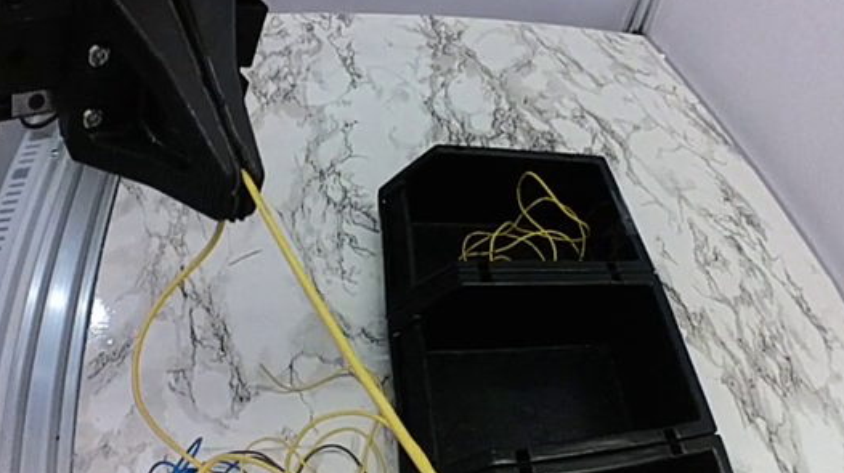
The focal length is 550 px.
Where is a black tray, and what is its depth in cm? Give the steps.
Pixel: (456, 191)
Opposite edges: (383, 236), (620, 196)
Size in pixels = sqrt((620 - 383)^2 + (236 - 196)^2) = 240 px
Real size ≈ 18.1 cm
Depth = focal length * real size / size in pixels = 550 * 18.1 / 240 = 41.5 cm
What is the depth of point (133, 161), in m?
0.13
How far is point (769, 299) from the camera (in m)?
0.48
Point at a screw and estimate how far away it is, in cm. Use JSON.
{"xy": [100, 55], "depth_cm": 12.4}
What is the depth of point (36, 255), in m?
0.35
